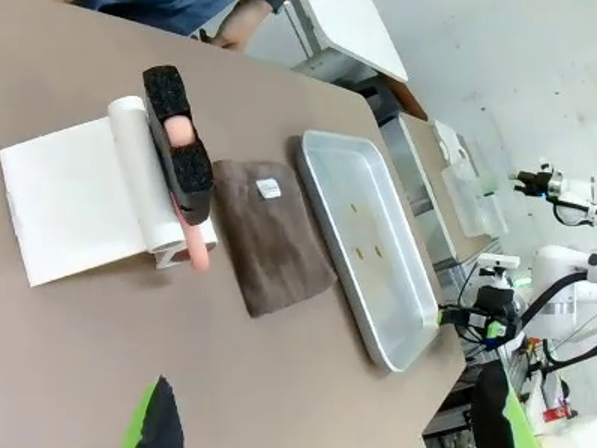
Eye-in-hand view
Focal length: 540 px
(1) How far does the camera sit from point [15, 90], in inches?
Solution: 15.0 inches.
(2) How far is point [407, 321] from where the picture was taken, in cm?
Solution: 85.6 centimetres.
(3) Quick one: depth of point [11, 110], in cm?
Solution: 37.2 centimetres.
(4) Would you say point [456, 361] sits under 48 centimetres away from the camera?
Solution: No.
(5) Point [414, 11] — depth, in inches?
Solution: 133.2 inches.
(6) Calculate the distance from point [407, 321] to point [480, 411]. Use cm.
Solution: 75.3 centimetres.
